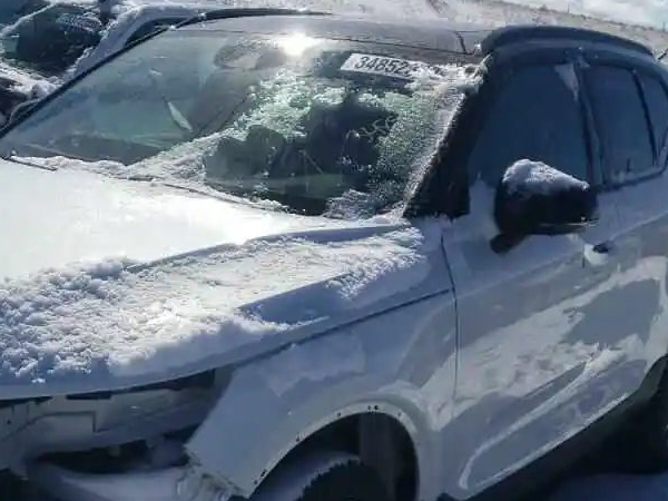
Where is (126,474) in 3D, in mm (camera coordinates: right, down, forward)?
(-433, 470, 2383)

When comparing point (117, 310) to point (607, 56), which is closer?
point (117, 310)

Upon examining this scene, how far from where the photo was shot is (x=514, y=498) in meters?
3.88

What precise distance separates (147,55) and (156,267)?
1817 millimetres

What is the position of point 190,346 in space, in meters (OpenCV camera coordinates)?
(-0.30, 0.20, 2.40)

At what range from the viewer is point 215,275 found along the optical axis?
107 inches

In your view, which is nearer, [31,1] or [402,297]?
[402,297]

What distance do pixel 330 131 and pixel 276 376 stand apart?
1.17m

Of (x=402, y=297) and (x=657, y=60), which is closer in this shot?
(x=402, y=297)

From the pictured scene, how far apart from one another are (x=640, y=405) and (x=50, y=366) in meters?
3.20

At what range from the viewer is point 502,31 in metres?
4.00

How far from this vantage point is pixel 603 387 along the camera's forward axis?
4.38 metres

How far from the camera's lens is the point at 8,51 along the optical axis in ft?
30.7

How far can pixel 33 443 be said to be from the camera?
7.94 feet

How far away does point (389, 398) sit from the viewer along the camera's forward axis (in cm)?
294

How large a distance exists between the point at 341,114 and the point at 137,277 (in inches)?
46.6

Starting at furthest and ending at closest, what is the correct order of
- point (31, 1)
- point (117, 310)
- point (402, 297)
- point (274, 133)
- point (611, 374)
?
point (31, 1) → point (611, 374) → point (274, 133) → point (402, 297) → point (117, 310)

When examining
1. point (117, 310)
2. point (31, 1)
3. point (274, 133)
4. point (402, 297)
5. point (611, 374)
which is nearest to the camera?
point (117, 310)

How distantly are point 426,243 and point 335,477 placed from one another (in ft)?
2.49

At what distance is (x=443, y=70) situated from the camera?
3.73 m

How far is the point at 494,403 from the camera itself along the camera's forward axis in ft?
11.5

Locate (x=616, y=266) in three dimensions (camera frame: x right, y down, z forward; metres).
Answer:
(0.98, 0.06, 4.22)

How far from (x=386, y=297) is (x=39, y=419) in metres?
0.96
